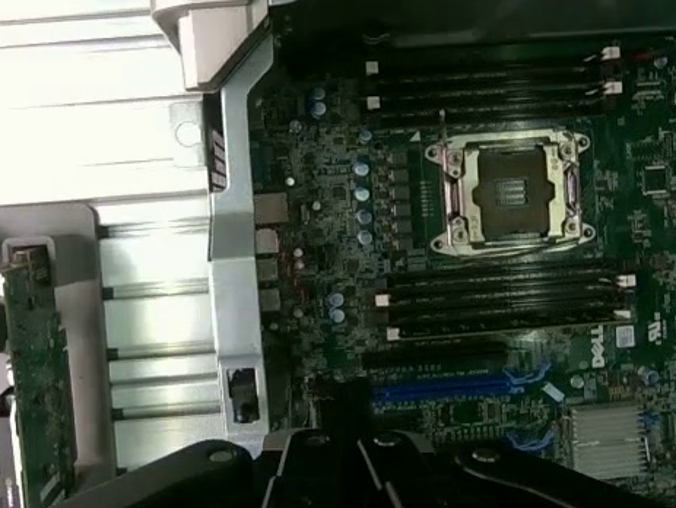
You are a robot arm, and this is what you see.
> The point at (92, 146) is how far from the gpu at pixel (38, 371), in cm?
Looks like 14.1cm.
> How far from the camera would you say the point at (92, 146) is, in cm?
35.3cm or so.
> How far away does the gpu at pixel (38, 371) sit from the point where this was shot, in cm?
30.2cm, roughly.
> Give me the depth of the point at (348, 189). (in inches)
13.7in.
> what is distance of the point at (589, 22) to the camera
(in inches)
12.9in from the camera.
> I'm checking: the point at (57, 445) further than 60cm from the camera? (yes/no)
no
